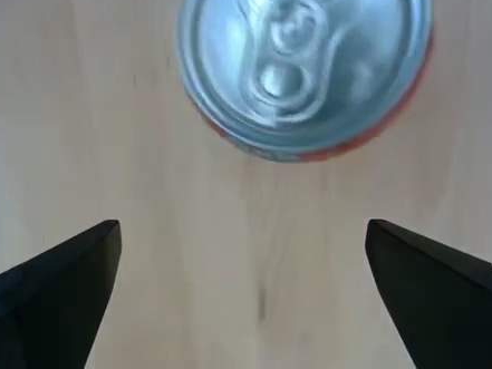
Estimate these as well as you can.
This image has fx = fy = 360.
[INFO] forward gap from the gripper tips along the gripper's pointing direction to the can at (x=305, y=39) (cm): 10
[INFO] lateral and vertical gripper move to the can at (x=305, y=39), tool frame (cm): right 4 and up 6
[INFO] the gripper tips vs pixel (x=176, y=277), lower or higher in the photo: higher
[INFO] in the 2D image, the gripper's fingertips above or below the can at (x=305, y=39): below
